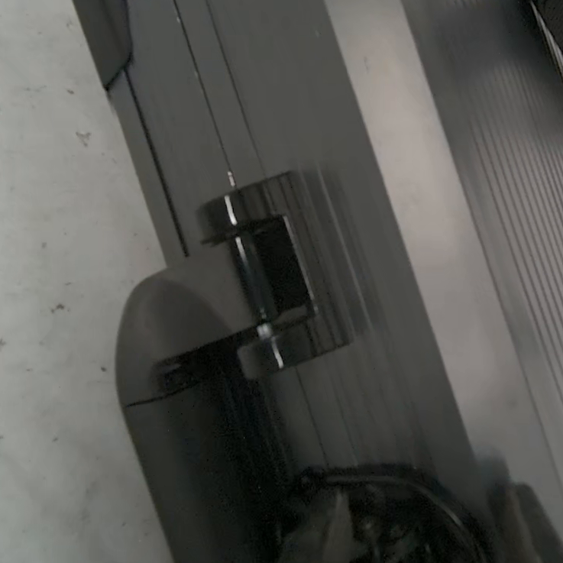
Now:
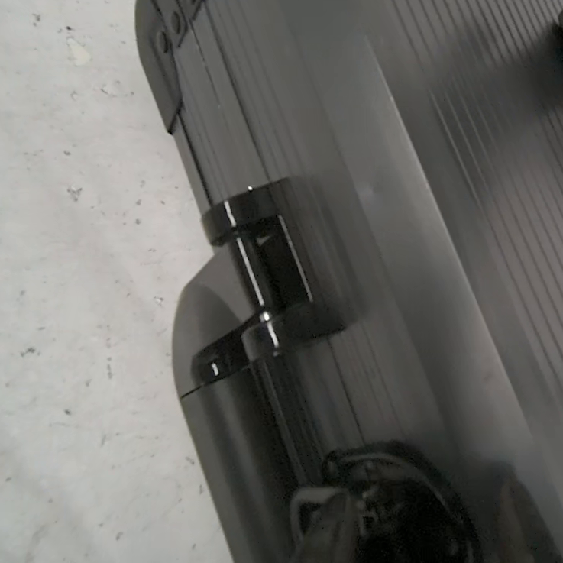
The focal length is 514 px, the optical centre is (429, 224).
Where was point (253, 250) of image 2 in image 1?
moved
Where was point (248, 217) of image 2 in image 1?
moved
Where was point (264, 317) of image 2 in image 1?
moved
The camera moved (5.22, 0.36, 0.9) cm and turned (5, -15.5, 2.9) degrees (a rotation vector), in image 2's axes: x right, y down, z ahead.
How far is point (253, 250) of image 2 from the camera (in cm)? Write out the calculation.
In image 1: it moved, so can't triangulate
Estimated depth ≈ 11.6 cm
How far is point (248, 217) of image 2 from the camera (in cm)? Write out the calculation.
In image 1: it moved, so can't triangulate
Estimated depth ≈ 11.7 cm
